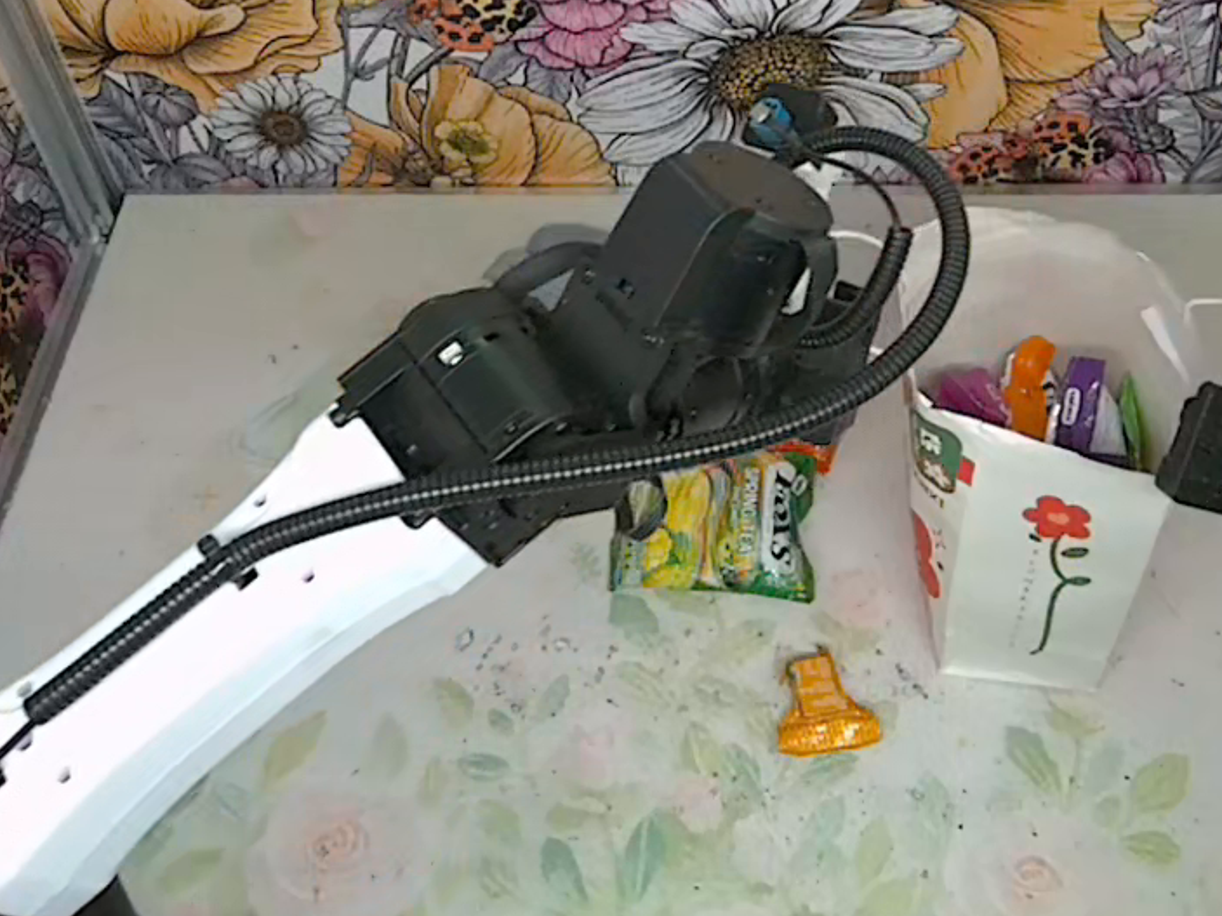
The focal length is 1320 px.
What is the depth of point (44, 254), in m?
1.171
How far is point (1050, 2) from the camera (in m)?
1.115
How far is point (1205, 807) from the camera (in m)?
0.879
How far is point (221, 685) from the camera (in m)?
0.409
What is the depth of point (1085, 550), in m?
0.789
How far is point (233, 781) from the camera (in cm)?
88.2
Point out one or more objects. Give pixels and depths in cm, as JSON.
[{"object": "purple Fox's candy bag", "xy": [1076, 397], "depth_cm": 85.7}, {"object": "small orange snack packet", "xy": [823, 720], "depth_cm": 90.0}]
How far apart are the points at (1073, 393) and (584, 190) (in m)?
0.556
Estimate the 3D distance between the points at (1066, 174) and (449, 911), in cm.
85.6
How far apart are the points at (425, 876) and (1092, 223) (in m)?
0.600
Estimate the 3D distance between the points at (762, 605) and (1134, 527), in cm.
29.3
